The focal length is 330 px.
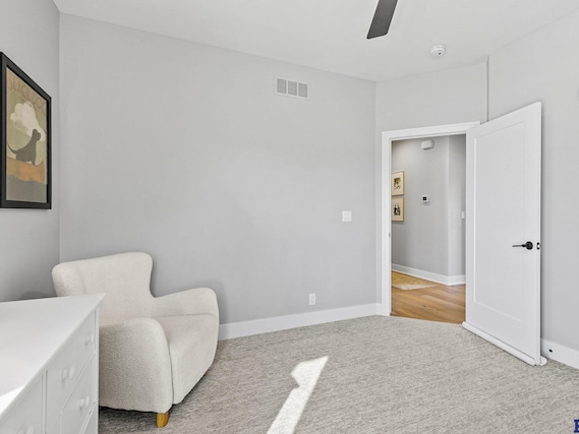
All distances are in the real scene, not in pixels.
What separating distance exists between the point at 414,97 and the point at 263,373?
9.89 feet

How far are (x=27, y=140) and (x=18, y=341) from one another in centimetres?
139

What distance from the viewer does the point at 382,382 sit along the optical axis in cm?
216

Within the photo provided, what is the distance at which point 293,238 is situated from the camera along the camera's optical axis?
3260 mm

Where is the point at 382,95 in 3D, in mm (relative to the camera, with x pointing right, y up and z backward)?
(1019, 1338, -3597)

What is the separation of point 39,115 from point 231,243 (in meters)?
1.62

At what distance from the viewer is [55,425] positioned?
3.39 ft

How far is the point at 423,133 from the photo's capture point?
339 cm

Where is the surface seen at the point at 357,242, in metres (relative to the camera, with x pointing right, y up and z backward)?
(0.74, -0.28, -3.56)

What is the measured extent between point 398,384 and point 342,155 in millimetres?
2212

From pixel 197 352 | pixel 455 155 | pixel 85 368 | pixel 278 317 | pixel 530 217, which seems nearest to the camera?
pixel 85 368

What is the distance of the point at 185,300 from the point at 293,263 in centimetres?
118

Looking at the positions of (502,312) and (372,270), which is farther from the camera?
(372,270)

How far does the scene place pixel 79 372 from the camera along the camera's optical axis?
4.14ft

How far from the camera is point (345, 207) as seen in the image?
3.50 meters

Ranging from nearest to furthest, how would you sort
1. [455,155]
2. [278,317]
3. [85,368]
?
[85,368] < [278,317] < [455,155]

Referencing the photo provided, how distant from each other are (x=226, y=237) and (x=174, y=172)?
2.32 feet

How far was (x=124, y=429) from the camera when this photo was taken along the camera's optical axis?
1766 millimetres

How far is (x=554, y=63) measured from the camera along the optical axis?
8.06ft

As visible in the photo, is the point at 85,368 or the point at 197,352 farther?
the point at 197,352

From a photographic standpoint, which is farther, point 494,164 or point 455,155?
point 455,155

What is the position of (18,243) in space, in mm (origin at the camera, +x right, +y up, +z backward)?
(-1478, -145, -1861)

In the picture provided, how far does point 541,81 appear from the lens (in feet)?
8.34
